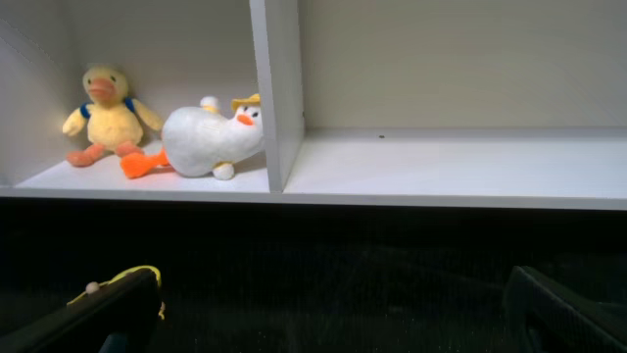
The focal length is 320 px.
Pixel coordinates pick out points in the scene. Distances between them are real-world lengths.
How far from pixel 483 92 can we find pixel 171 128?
415 mm

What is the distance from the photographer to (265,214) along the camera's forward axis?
0.446 meters

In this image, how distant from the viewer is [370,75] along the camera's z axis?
1.490 feet

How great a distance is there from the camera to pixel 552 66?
1.420 ft

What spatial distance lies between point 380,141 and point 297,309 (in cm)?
24.6

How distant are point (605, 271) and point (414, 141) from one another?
243 millimetres

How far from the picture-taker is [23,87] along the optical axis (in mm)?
369

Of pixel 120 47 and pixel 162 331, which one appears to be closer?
pixel 162 331

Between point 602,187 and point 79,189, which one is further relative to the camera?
point 79,189

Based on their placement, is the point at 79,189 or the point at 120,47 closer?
the point at 79,189

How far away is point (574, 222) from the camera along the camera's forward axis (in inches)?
15.56

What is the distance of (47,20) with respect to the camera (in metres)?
0.398

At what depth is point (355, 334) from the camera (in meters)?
0.279

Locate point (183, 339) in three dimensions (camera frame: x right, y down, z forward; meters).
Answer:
(-0.113, 0.141, 0.281)

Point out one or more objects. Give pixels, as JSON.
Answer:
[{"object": "rattle", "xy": [93, 288]}]

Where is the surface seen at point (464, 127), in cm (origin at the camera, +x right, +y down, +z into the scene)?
(22.8, -7.7, 47.6)

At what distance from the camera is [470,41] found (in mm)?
427

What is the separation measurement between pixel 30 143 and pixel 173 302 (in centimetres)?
26.5
